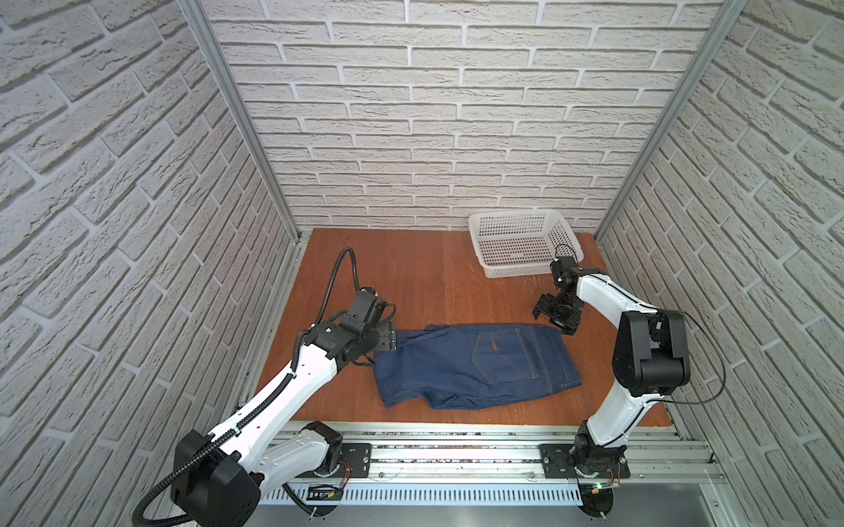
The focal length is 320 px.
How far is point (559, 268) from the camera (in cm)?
82.7
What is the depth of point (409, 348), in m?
0.866
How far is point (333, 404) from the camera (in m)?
0.839
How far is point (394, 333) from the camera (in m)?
0.734
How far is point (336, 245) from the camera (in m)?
1.216
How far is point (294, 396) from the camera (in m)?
0.468
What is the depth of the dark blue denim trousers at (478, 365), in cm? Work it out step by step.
Opposite edges: (477, 324), (479, 406)
Real size ≈ 21.5 cm
Size in the image = √((479 − 477)² + (406 − 324)²) = 82 px
Distance = focal length × real size / size in the image = 320 × 21.5 / 82 = 83.9 cm
